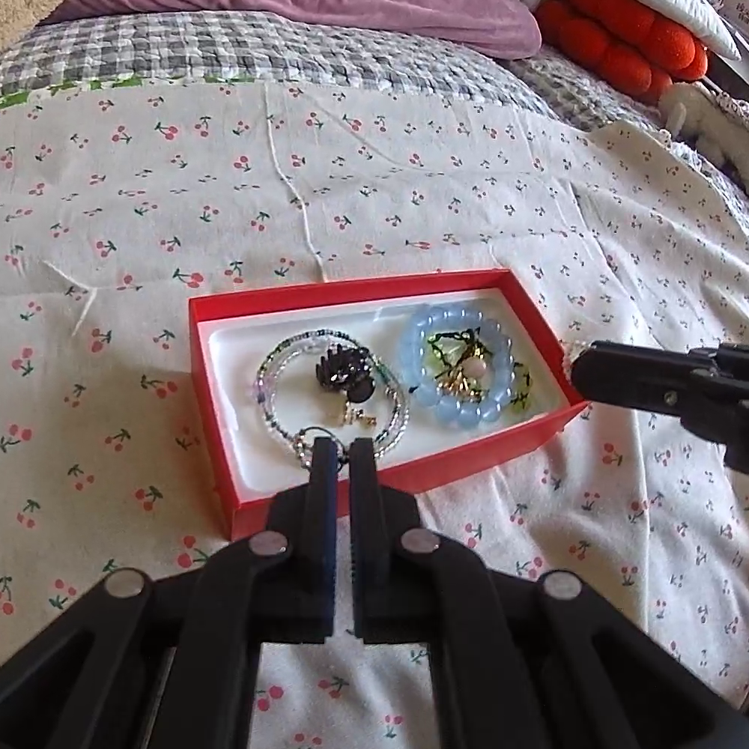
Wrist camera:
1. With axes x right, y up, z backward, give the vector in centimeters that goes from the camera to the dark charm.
(0.2, -1.4, -19.4)
